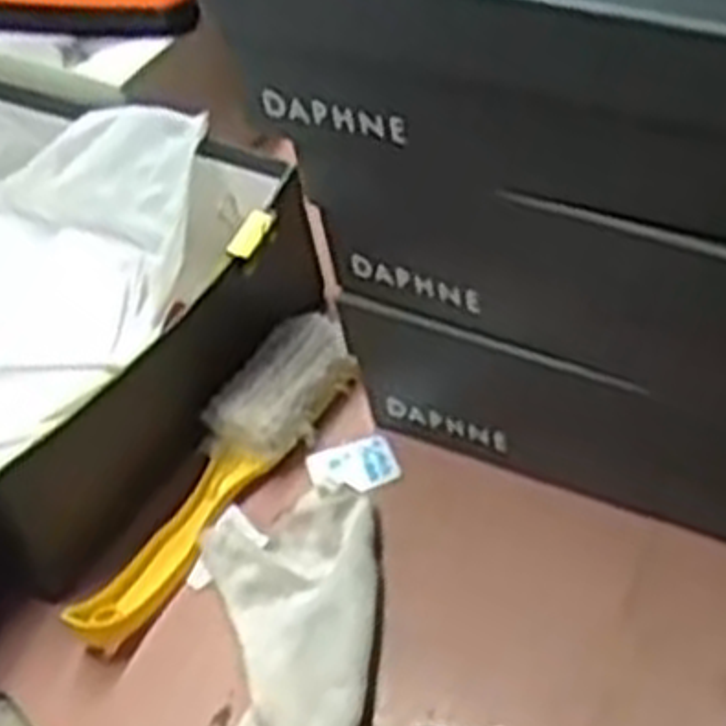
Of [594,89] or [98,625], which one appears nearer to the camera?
[594,89]

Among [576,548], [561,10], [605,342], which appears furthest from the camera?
[576,548]

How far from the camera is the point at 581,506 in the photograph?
0.73 m

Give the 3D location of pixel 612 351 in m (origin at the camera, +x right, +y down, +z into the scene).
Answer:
(0.112, -0.005, 0.644)

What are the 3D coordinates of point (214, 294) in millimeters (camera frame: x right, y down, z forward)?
(-77, -35, 774)

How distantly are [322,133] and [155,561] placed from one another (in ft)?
0.77

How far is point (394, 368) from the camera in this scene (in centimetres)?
74.5

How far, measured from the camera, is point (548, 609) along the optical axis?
2.314 feet

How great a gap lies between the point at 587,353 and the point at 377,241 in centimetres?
11.2

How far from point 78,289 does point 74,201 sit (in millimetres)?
50

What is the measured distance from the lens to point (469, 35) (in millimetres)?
562

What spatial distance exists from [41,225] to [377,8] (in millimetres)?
345

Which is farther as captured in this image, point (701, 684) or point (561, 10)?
point (701, 684)

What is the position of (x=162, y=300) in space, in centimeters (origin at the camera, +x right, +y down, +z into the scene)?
(-11.3, -3.5, 84.6)

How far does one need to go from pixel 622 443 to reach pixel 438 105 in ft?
0.63

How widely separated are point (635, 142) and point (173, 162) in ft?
1.14

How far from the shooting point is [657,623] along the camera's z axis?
2.263 ft

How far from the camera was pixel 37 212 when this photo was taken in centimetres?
85.9

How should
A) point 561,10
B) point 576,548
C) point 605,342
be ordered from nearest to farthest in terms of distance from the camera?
point 561,10 → point 605,342 → point 576,548

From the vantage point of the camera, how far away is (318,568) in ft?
2.38

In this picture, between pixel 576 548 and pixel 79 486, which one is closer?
pixel 576 548

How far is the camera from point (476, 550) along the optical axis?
72.9 cm

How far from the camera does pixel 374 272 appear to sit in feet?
2.32
